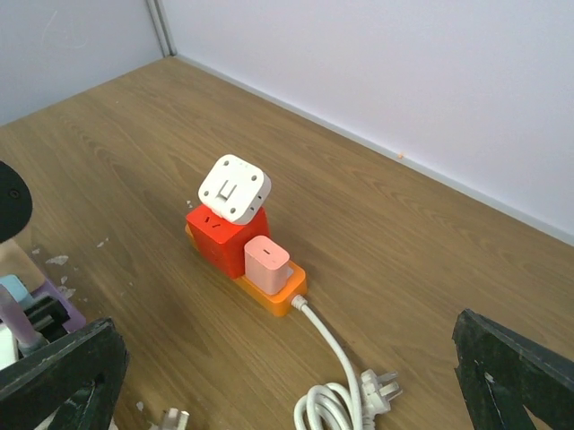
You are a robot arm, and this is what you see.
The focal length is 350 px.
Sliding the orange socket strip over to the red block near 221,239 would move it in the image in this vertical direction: up.
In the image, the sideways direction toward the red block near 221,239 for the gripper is left.
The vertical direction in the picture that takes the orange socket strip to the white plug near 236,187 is up.
